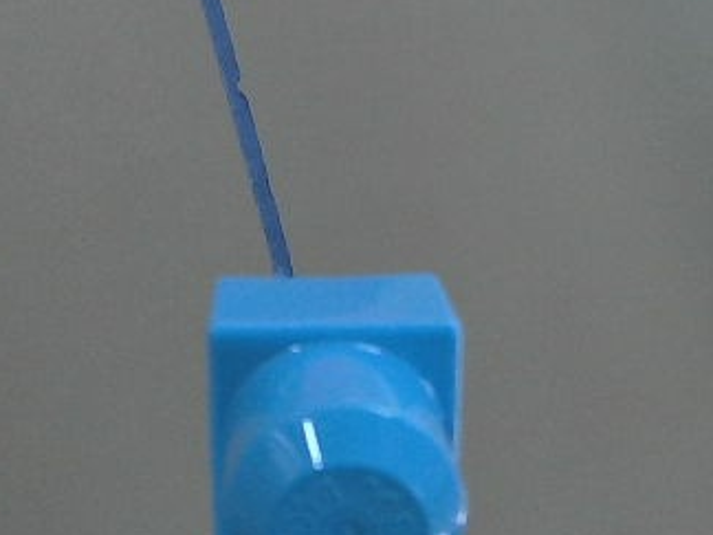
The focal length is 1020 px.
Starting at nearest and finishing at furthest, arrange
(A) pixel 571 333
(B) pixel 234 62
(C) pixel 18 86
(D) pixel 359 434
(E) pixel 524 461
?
(D) pixel 359 434
(C) pixel 18 86
(B) pixel 234 62
(E) pixel 524 461
(A) pixel 571 333

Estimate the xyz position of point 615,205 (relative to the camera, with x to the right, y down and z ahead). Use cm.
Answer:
(13.7, -3.3, 56.0)

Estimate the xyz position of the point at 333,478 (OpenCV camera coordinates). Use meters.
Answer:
(-0.003, 0.025, 0.125)

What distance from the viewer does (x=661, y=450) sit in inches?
21.38

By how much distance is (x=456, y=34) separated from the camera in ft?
1.693

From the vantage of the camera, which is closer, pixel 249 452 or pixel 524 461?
pixel 249 452

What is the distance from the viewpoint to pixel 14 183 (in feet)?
1.211

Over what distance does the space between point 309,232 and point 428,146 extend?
0.278 ft

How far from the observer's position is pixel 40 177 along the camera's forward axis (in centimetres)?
37.5

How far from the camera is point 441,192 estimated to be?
49.0 cm

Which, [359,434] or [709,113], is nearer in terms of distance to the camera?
[359,434]

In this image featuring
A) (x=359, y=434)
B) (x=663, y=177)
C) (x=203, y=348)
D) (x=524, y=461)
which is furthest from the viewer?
(x=663, y=177)

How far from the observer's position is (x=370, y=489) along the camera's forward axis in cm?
12.6

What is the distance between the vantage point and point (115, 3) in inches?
16.00

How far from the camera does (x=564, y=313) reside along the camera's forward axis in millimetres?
522

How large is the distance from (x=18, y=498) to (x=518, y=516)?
0.755 ft

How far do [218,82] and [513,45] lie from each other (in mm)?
183

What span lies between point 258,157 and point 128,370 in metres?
0.109

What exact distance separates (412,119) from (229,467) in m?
0.370

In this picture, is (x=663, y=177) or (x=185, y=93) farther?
(x=663, y=177)

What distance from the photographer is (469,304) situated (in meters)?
0.487

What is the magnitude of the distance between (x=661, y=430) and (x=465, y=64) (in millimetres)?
211

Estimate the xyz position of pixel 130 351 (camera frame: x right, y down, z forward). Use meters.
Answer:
(-0.085, 0.032, 0.385)
